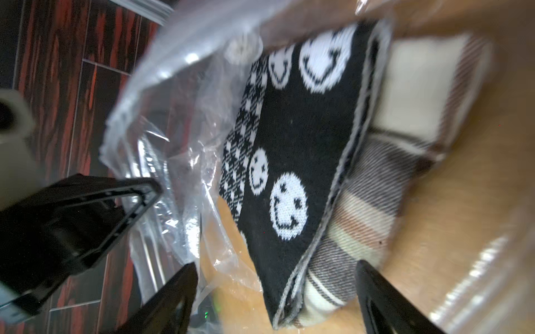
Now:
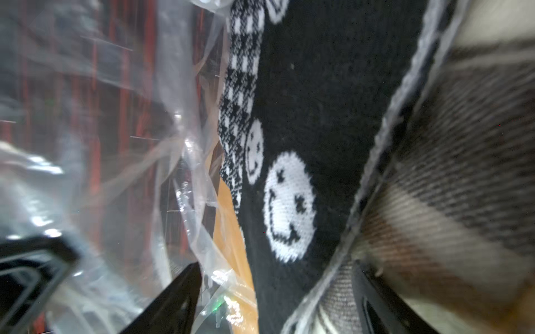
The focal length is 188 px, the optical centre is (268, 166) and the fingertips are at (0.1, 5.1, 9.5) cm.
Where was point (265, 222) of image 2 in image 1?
[271, 219]
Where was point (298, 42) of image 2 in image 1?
[294, 108]
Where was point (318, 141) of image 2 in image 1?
[309, 167]
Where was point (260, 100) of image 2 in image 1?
[264, 136]
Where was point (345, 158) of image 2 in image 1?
[323, 177]
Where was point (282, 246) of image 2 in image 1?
[286, 231]
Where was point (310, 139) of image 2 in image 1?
[304, 166]
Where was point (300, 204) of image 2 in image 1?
[298, 203]
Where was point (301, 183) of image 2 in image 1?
[298, 191]
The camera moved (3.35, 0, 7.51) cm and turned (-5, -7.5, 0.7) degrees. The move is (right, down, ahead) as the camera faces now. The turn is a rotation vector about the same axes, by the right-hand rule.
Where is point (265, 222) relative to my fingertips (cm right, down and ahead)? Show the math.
Same point in image 1: (271, 219)
Lens distortion: small
Without the rotation = (271, 219) rotated by (5, 7.5, -0.7) degrees = (296, 202)
Shift in x = 296 - 265 = 31 px
Pixels from centre = 296 - 268 = 28 px
Depth = (focal length * move right - pixels from centre * move ahead) / shift = (188 * 3.35 - 28 * 7.51) / 31 = (629.8 - 210.28) / 31 = 419.52 / 31 = 13.5 cm
Right of the camera ~ -0.2 cm
Down from the camera ~ 3.8 cm
Offset = (right, down, depth) - fingertips = (-0.2, 3.8, 13.5) - (0.1, 5.1, 9.5) = (-0.3, -1.3, 4.0) cm
Would the fingertips close on that exact spot? no
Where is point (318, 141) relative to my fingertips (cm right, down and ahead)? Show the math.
Same point in image 1: (309, 167)
Lens distortion: small, but non-square pixels can throw off triangulation
Estimated depth ~ 9.4 cm
Right of the camera = (x - centre x) * depth / focal length = (318 - 268) * 9.4 / 188 = 2.5 cm
Down from the camera = (y - centre y) * depth / focal length = (141 - 166) * 9.4 / 188 = -1.2 cm
Offset = (right, down, depth) - fingertips = (2.5, -1.2, 9.4) - (0.1, 5.1, 9.5) = (2.4, -6.3, -0.1) cm
Would the fingertips close on that exact spot? no
